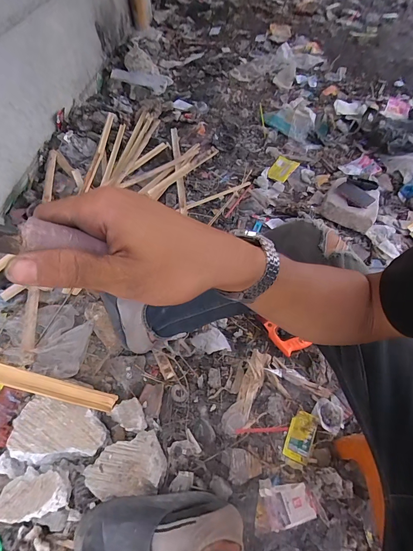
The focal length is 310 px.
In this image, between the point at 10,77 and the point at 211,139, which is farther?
the point at 211,139

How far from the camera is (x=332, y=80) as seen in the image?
5.614ft

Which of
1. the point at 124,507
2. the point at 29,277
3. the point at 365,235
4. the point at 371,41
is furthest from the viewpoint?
the point at 371,41

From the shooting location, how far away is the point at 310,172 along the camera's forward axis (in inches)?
51.36

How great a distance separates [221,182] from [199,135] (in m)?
0.29

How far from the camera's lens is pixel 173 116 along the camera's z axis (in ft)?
4.92

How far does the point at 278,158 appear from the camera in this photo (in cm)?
132.9

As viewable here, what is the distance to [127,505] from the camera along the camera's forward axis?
595mm

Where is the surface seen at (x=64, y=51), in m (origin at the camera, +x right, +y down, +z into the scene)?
(-0.624, -0.983, 1.371)

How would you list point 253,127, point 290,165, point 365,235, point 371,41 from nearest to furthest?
point 365,235 → point 290,165 → point 253,127 → point 371,41

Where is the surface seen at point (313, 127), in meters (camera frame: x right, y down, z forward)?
(0.497, -0.688, 1.451)

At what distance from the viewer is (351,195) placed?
3.495 ft

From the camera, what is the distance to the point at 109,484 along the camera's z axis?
0.64 m

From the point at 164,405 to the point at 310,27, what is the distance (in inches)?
94.41

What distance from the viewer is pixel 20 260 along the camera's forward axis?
0.552 feet

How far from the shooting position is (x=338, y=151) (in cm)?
138.5

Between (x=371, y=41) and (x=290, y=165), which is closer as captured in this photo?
(x=290, y=165)

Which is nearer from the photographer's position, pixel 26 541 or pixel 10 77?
pixel 26 541

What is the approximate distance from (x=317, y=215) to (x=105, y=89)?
4.445 ft

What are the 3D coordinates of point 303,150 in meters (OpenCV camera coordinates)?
(0.428, -0.554, 1.379)

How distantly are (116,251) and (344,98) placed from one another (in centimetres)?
183.9

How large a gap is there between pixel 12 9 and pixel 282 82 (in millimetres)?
1291

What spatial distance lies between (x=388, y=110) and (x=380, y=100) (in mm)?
179
